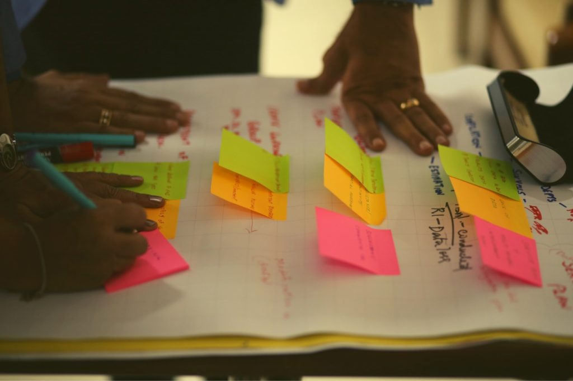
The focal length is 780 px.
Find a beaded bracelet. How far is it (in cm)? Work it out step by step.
Location: (43, 268)
Endpoints: (31, 224), (37, 299)
Size in pixels = √((37 - 31)² + (299 - 224)²) = 75 px
Real size ≈ 5.8 cm
Distance from the camera = focal length × real size / size in pixels = 780 × 5.8 / 75 = 60.3 cm
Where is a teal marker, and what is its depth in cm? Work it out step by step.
Location: (75, 139)
Endpoints: (15, 137), (134, 140)
Size in pixels = √((134 - 15)² + (140 - 137)²) = 119 px
Real size ≈ 11.7 cm
Distance from the camera = focal length × real size / size in pixels = 780 × 11.7 / 119 = 76.7 cm
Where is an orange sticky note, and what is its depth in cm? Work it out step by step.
Location: (492, 207)
Endpoints: (450, 180), (530, 229)
Size in pixels = √((530 - 450)² + (229 - 180)²) = 94 px
Real size ≈ 8.2 cm
Distance from the camera = focal length × real size / size in pixels = 780 × 8.2 / 94 = 68.0 cm
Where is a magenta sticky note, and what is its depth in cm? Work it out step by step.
Location: (356, 243)
Endpoints: (316, 222), (399, 267)
Size in pixels = √((399 - 316)² + (267 - 222)²) = 94 px
Real size ≈ 7.8 cm
Distance from the camera = focal length × real size / size in pixels = 780 × 7.8 / 94 = 64.7 cm
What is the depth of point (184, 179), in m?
0.730
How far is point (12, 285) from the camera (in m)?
0.609
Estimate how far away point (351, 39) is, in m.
0.823
